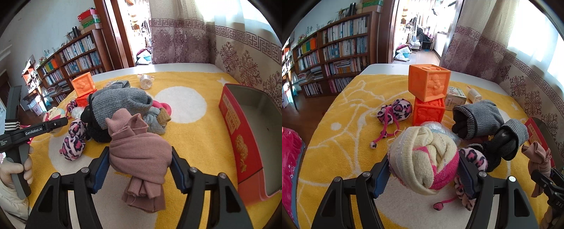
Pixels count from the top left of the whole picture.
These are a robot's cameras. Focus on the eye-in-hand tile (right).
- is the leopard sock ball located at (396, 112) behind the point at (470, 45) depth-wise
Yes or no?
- no
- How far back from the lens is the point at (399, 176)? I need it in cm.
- about 8.0 centimetres
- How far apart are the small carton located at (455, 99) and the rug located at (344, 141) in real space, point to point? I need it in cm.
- about 24.6 centimetres
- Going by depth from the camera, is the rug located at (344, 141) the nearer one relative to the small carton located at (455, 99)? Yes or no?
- yes
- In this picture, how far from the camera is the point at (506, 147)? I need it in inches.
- about 4.8 inches
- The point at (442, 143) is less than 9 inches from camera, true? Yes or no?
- yes
